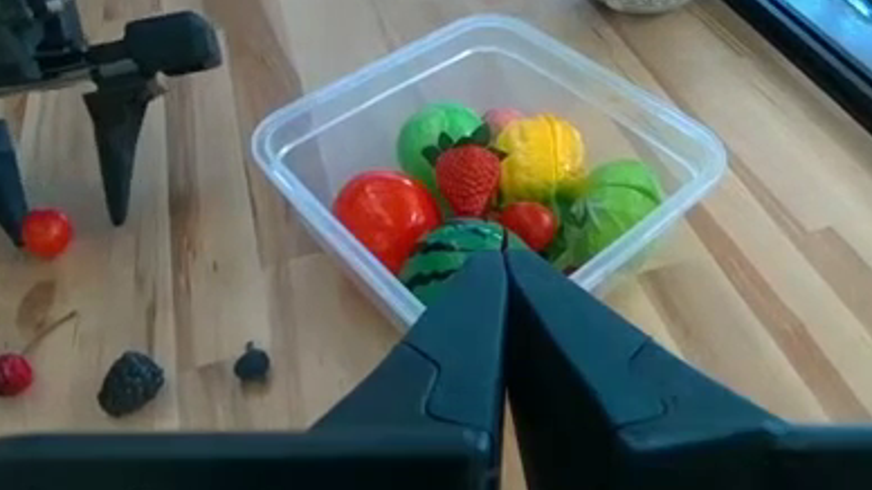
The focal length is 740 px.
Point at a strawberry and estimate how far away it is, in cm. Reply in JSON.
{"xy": [464, 160], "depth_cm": 36.0}
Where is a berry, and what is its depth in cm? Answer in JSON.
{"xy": [5, 376], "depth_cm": 31.6}
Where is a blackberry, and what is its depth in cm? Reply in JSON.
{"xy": [129, 389], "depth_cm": 31.4}
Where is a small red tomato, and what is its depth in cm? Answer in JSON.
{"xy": [385, 207], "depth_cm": 33.7}
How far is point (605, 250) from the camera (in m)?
0.29
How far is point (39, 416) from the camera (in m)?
0.32
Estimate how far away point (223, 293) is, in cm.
36.3
